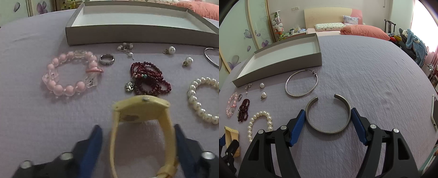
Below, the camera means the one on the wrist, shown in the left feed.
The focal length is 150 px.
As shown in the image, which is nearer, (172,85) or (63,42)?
(172,85)

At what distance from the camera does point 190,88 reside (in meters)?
0.156

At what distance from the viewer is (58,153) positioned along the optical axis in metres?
0.115

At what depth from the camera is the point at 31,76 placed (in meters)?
0.189

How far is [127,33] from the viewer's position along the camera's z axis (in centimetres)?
22.8

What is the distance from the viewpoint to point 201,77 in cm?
17.8

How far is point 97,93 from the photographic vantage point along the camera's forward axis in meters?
0.162

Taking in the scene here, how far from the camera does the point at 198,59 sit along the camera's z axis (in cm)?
21.0

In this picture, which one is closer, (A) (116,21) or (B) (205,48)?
(B) (205,48)

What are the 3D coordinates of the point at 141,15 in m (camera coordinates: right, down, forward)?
(0.079, -0.197, 0.352)

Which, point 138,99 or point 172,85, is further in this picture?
point 172,85

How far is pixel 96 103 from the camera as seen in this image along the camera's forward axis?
15.3 centimetres

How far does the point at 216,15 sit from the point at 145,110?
1418 millimetres

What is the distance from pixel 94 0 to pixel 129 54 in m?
1.846

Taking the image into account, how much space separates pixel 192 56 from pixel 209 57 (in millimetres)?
41

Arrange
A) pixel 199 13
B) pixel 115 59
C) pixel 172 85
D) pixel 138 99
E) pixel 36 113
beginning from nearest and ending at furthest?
pixel 138 99, pixel 36 113, pixel 172 85, pixel 115 59, pixel 199 13

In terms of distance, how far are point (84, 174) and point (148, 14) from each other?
0.412 meters

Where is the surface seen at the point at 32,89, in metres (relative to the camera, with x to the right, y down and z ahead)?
(-0.102, 0.000, 0.171)

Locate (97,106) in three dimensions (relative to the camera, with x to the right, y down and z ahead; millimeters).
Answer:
(-12, 18, 149)

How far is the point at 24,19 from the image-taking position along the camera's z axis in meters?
0.426

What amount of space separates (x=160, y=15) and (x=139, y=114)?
36.1cm

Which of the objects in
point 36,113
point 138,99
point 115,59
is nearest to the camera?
point 138,99

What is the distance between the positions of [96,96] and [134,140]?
0.064 m
